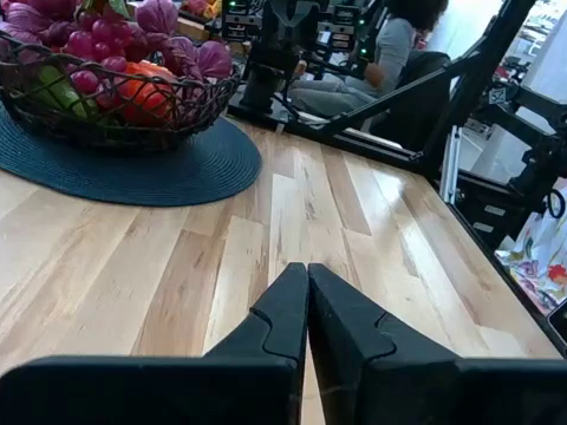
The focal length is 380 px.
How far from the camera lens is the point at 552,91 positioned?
283.4cm

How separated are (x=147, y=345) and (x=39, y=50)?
0.280m

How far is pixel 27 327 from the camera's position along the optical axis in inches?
8.89

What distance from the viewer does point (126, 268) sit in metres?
0.295

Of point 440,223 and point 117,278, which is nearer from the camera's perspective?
point 117,278

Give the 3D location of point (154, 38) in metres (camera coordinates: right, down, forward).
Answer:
(-0.159, -0.214, 0.466)

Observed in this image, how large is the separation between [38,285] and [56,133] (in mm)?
219

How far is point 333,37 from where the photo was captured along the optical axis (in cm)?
51.6

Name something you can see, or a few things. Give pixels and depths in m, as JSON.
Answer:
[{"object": "basket", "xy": [99, 87], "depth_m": 0.367}]

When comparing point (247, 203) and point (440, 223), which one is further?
point (440, 223)

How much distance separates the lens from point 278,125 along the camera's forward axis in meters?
0.712

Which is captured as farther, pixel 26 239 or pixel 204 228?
pixel 204 228

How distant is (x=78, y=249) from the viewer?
0.294 m

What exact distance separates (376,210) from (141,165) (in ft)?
1.059

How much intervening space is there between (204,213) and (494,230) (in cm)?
71.4

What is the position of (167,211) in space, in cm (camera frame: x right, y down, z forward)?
(-11.5, -0.1, 37.7)

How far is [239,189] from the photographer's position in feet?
1.532

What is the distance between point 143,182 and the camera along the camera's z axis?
40.8cm
